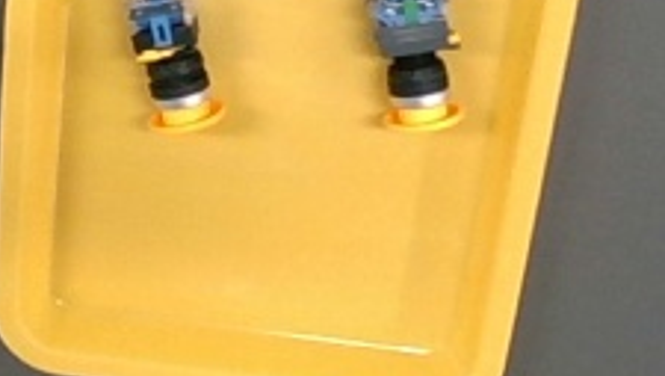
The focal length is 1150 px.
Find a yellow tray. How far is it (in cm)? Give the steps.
Position in the image: (299, 256)
Edge pixels: (6, 33), (558, 102)
Apparent span = sqrt((558 - 6)**2 + (102 - 33)**2) = 556 px
Actual span ~ 26.6 cm
Distance = focal length * actual span / apparent span = 1150 * 26.6 / 556 = 55.0 cm
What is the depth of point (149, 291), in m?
0.617
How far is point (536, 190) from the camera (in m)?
0.554
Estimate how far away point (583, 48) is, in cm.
56.3
